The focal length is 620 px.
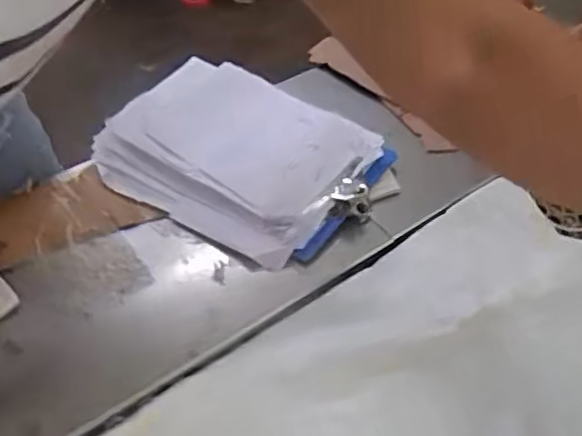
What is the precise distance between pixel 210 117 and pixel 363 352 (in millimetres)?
262

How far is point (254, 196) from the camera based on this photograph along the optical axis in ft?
1.703

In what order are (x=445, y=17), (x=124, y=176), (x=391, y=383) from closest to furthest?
(x=445, y=17)
(x=391, y=383)
(x=124, y=176)

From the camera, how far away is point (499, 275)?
0.476 meters

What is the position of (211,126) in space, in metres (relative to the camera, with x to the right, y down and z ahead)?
(-0.072, -0.083, 0.568)

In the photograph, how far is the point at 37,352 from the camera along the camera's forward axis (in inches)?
17.26

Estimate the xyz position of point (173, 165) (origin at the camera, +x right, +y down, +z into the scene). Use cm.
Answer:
(-10.1, -4.5, 53.4)

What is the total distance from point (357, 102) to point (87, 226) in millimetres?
304

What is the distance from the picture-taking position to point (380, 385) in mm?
427

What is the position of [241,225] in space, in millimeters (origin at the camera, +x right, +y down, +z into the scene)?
(-40, 6, 505)

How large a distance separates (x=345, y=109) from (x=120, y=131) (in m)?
0.238

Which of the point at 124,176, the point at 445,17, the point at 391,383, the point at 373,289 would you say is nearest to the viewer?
the point at 445,17

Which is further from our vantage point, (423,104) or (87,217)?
(87,217)

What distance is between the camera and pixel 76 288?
1.563 feet

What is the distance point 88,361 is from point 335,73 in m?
0.398

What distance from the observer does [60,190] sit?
0.545 meters

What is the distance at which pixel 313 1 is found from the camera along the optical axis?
1.058 ft

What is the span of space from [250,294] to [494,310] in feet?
0.599

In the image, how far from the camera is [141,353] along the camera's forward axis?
44.1cm

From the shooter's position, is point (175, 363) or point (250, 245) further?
point (250, 245)

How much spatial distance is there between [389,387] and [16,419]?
9.83 inches

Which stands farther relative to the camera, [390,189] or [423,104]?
[390,189]

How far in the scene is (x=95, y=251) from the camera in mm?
500
